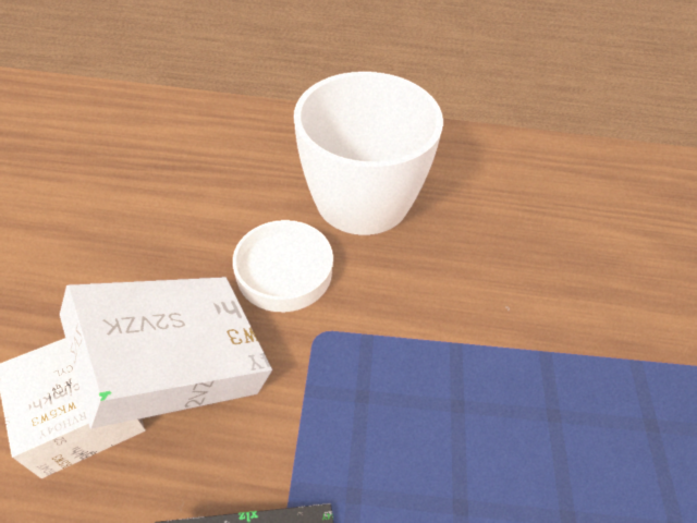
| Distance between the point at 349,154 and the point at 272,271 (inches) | 4.0 inches |
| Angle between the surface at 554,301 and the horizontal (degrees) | 0 degrees |
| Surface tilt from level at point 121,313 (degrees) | 29 degrees |
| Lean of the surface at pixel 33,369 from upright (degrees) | 90 degrees |
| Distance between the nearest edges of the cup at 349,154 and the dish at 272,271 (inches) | 0.5 inches |
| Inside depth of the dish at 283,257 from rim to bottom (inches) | 0.4 inches |
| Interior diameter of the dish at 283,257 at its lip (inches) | 2.1 inches |
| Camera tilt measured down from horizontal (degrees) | 52 degrees |
